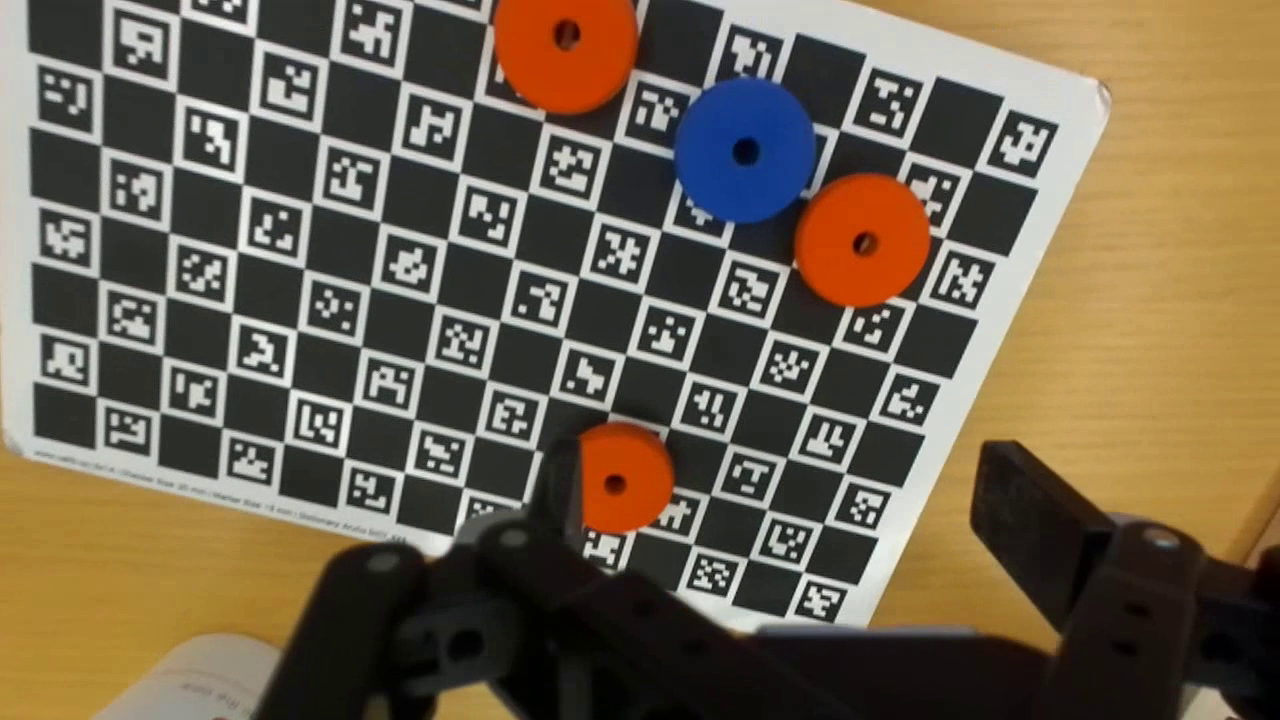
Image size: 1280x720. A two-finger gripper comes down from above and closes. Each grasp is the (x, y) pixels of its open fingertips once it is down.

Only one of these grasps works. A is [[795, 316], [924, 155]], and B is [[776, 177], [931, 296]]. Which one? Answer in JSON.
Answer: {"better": "A", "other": "blocked"}

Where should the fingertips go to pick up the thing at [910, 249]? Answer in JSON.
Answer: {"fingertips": [[790, 318], [927, 151]]}

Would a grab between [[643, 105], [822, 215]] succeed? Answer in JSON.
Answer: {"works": false, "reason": "blocked"}

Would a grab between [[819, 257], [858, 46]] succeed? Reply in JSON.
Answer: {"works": false, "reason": "slips"}

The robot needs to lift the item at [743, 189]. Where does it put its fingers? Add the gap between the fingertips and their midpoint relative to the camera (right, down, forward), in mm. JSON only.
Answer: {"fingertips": [[678, 237], [811, 55]], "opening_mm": 59, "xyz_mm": [27, -59, 202]}

